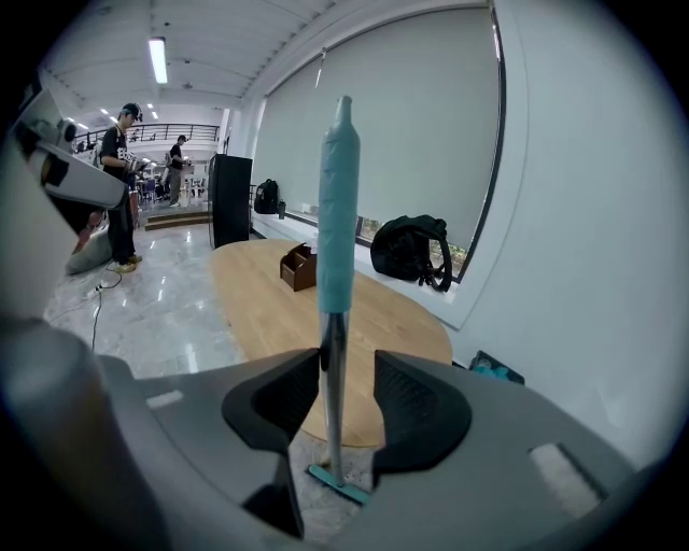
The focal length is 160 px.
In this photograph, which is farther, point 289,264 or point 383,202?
point 383,202

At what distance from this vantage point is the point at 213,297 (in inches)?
39.18

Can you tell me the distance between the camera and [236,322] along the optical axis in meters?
0.321

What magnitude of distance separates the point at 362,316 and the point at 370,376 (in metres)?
0.169

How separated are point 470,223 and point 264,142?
3.068 metres

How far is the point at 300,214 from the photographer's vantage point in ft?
6.317

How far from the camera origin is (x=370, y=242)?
1269 millimetres

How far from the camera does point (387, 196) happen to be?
3.310 feet

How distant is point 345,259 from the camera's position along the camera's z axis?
0.296ft

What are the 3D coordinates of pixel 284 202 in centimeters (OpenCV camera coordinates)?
(-74.9, -84.1, 178.3)

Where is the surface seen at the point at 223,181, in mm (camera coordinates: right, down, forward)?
(-1234, -915, 1258)

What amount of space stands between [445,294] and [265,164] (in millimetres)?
2920

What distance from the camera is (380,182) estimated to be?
1.016 meters

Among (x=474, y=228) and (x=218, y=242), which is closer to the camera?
(x=474, y=228)

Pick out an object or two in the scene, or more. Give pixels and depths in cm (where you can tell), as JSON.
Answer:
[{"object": "floor", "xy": [162, 311]}, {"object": "upright broom", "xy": [337, 215], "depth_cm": 8.3}]

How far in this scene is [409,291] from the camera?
81.8 centimetres

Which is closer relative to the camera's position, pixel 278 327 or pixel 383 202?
pixel 278 327

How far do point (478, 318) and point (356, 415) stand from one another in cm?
70.3
